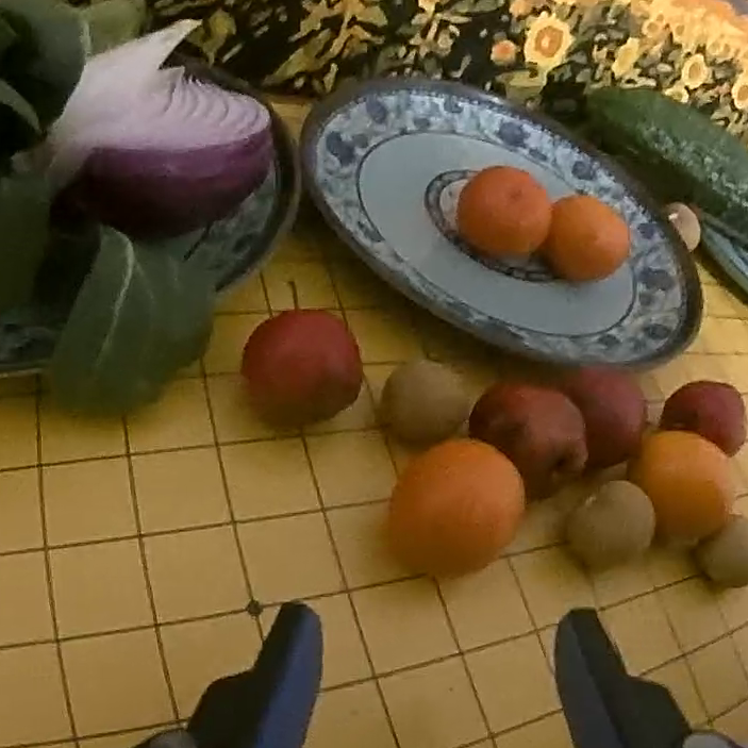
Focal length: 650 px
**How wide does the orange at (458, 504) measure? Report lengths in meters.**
Approximately 0.030 meters.

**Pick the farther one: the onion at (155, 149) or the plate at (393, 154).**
The plate.

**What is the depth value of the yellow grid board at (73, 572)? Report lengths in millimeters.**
Approximately 132 millimeters.

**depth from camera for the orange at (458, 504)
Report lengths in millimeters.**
Approximately 149 millimeters.

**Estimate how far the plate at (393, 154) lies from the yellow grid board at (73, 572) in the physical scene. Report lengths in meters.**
Approximately 0.203 meters.

